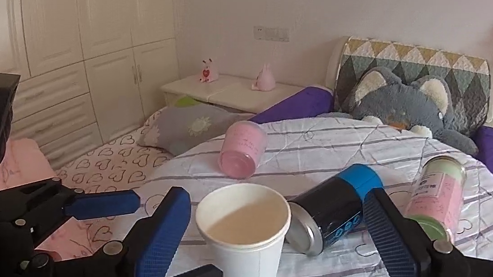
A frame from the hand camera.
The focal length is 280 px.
1. Give me the longest visible dimension of the pink jar at pixel x=244, y=143. [mm]
Roughly 87 millimeters
2. How wide must the gripper open to fit around the pink jar at pixel x=244, y=143, in mm?
Roughly 57 millimeters
3. From where the camera stands, is the green-lidded can at pixel x=437, y=198 or the pink jar at pixel x=244, y=143 closer?
The green-lidded can
4. Can you measure the pink jar at pixel x=244, y=143 to the white paper cup at pixel x=244, y=220, in mm?
Roughly 167 millimeters
5. what depth is the white paper cup at pixel x=244, y=220 at
[mm]
Roughly 230 millimeters
